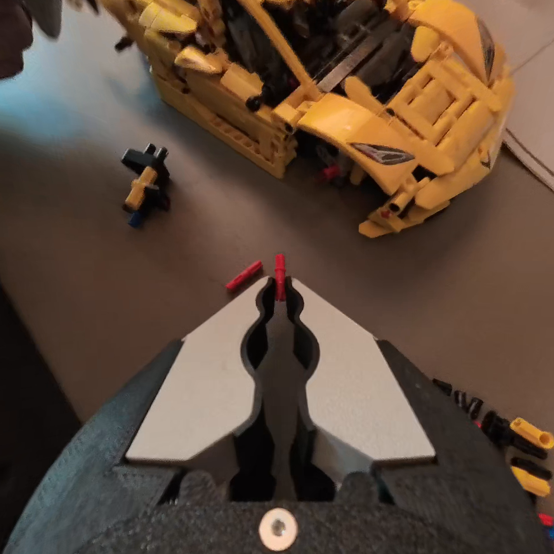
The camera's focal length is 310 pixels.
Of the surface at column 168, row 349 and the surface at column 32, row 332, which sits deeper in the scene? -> The surface at column 32, row 332
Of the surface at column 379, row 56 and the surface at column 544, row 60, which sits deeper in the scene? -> The surface at column 544, row 60
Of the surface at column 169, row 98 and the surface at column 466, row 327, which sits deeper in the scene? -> The surface at column 169, row 98
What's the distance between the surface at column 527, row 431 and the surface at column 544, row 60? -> 245 millimeters
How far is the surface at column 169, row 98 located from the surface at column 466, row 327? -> 224 millimeters
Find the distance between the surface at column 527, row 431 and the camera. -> 136 millimeters
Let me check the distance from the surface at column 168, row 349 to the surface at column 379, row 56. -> 180 millimeters
